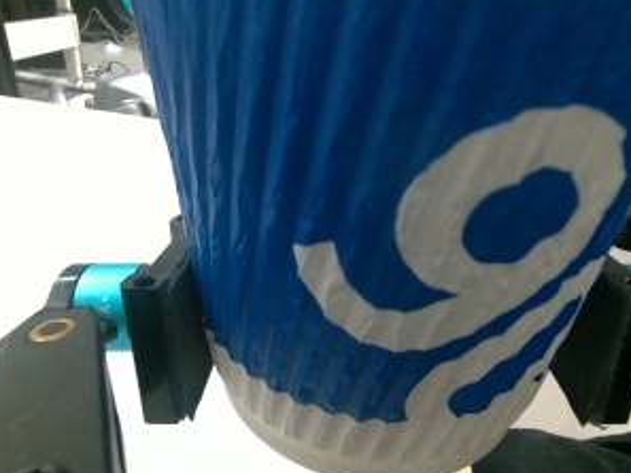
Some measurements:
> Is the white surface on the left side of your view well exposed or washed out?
It looks washed out, with very little detail visible in the bright white.
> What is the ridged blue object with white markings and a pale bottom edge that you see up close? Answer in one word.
Cup
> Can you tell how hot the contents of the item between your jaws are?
No, I can't tell the temperature of anything inside it from this photo.
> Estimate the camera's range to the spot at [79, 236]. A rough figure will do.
31 cm
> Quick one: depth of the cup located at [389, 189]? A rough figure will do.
5 cm
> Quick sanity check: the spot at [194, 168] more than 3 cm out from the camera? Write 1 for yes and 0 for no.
1
